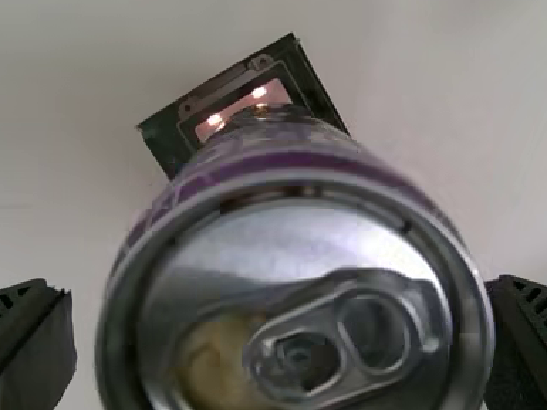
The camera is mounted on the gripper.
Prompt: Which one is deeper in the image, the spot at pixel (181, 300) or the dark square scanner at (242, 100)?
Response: The dark square scanner at (242, 100).

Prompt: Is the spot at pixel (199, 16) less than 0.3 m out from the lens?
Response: Yes.

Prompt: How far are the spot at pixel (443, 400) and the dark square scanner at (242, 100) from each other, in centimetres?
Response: Approximately 15.6 cm.

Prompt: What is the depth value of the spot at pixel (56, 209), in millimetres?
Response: Approximately 227 mm.

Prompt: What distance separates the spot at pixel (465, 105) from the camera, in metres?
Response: Approximately 0.219 m.

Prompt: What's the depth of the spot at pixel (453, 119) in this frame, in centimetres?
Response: Approximately 22.0 cm.

